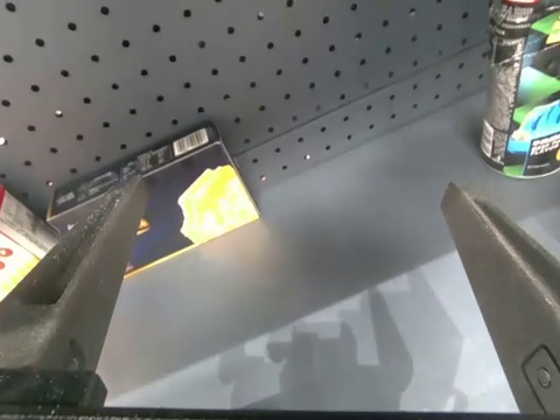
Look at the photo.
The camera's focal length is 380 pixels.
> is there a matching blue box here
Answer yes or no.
Yes.
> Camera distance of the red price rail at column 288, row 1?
Not visible.
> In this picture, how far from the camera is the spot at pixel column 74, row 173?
328 millimeters.
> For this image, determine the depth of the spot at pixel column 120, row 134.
319 millimeters.
